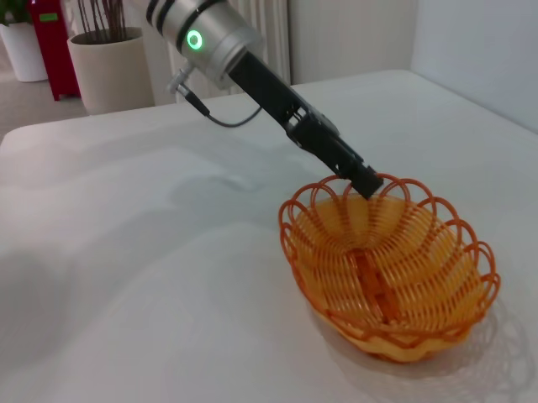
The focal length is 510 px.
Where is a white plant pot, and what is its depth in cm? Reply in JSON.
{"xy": [19, 37], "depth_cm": 247.7}
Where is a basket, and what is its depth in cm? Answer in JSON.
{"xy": [387, 272], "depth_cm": 36.7}
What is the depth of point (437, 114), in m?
0.64
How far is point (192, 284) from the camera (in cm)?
38.1
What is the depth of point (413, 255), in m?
0.37
